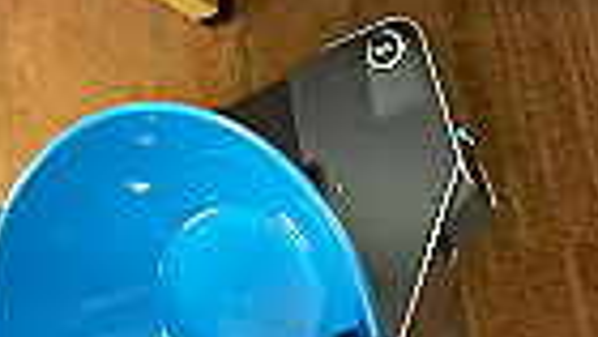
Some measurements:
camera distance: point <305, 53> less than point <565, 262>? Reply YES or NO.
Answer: NO
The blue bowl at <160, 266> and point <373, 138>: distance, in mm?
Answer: The 3D distance between the blue bowl at <160, 266> and point <373, 138> comes to 404 millimetres.
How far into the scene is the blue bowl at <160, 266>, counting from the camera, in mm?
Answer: The distance between the camera and the blue bowl at <160, 266> comes out to 205 millimetres.
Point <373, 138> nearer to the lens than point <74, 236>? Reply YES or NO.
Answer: NO
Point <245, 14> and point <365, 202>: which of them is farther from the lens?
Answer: Depth comparison of point <245, 14> and point <365, 202>: the farther is point <245, 14>.
